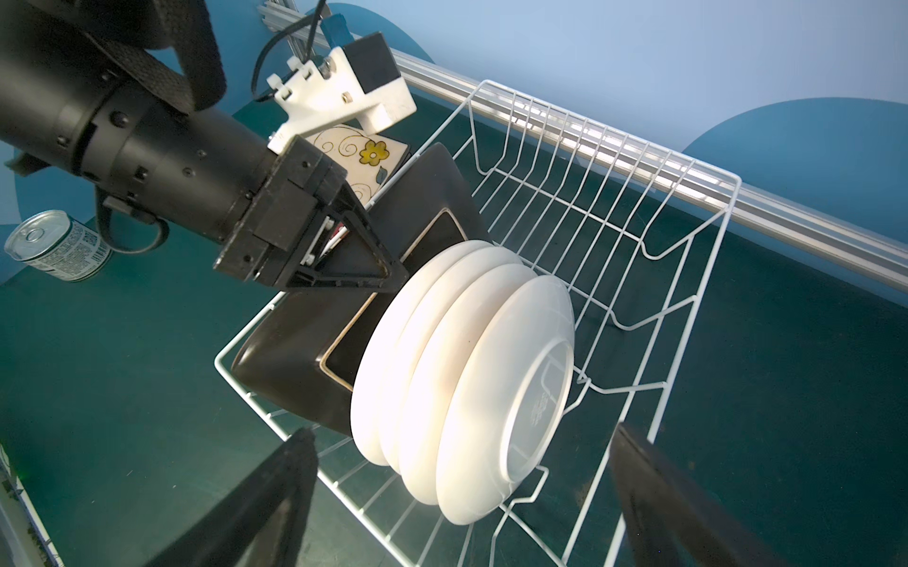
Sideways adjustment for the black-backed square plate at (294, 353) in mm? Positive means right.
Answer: -97
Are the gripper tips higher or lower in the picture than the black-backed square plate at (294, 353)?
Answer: lower
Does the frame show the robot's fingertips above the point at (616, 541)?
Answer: yes
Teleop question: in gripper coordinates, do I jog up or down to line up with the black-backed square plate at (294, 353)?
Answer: down
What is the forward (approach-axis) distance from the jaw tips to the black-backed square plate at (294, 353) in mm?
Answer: 89
